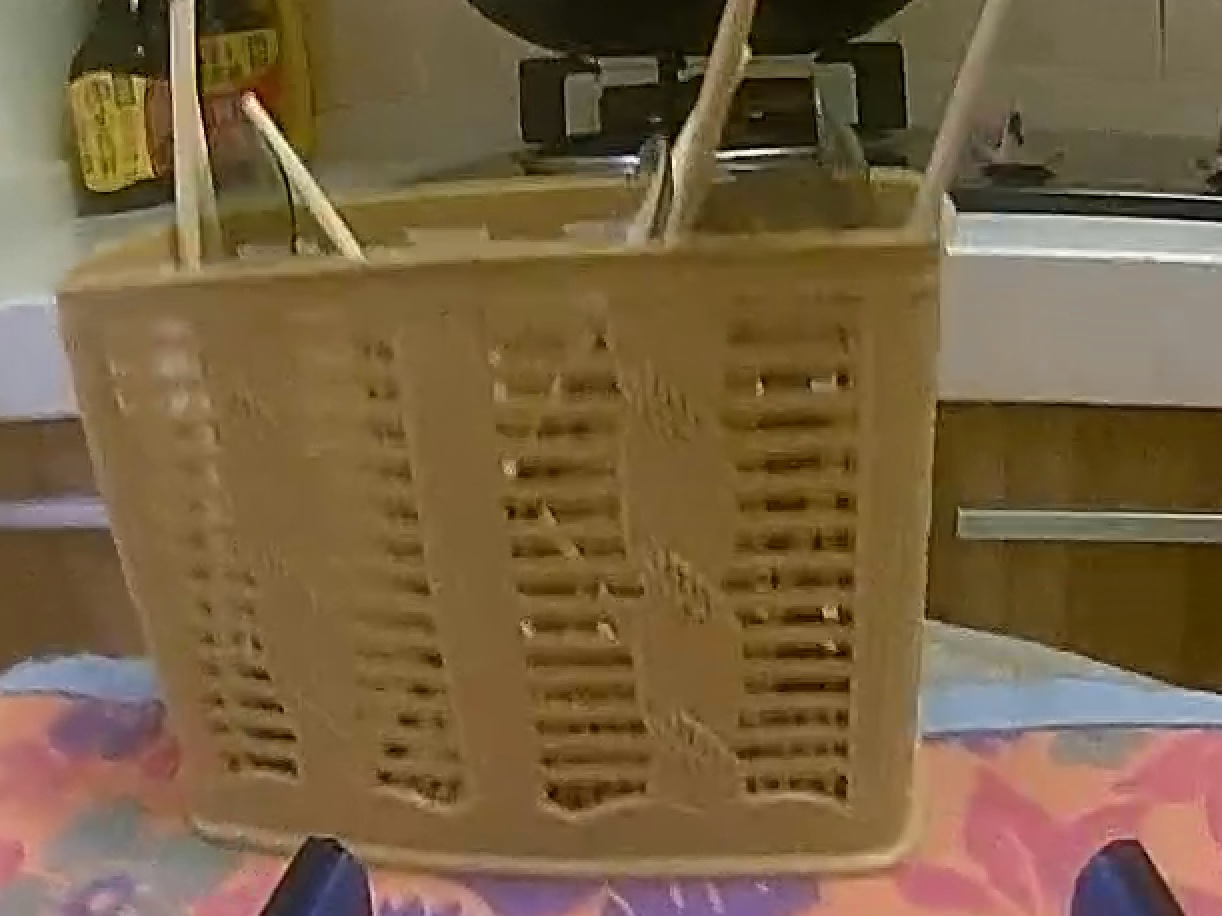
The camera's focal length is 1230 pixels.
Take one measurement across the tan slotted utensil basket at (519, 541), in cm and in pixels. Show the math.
Real size ~ 16.2 cm
Opposite edges: (480, 866), (504, 182)
Apparent size = sqrt((504 - 480)**2 + (866 - 182)**2) = 684 px
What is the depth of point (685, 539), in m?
0.239
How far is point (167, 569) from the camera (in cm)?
25.7
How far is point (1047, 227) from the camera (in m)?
0.423
